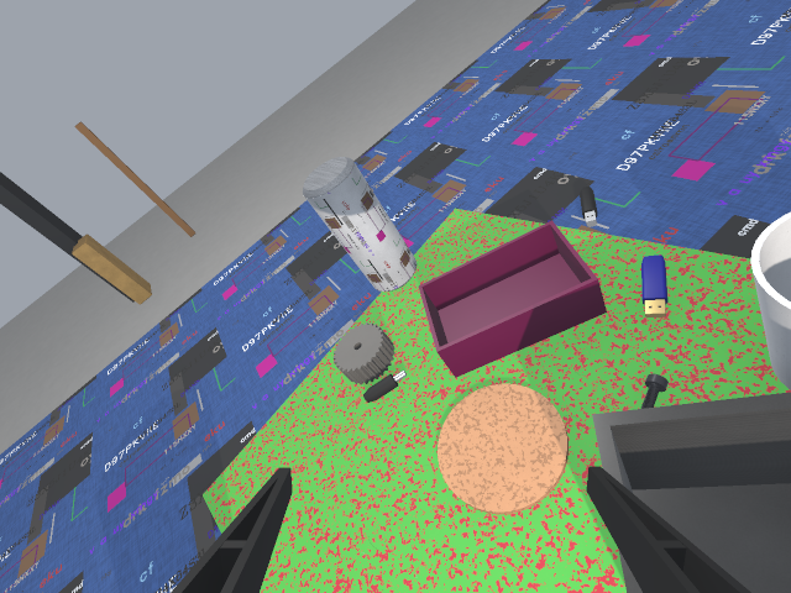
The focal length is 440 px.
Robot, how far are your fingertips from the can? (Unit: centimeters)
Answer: 30.2 cm.
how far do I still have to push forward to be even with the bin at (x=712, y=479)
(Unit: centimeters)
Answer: 9.5 cm.
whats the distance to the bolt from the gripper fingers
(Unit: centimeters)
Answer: 20.7 cm.
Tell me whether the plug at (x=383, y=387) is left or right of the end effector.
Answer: Left.
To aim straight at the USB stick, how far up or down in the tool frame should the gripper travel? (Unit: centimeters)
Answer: Up: 0.9 cm.
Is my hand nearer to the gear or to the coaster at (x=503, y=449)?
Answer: The coaster.
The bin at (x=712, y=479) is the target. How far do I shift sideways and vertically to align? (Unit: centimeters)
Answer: Right: 14.4 cm, down: 6.7 cm.
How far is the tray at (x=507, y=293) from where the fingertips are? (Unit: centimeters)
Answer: 27.7 cm.
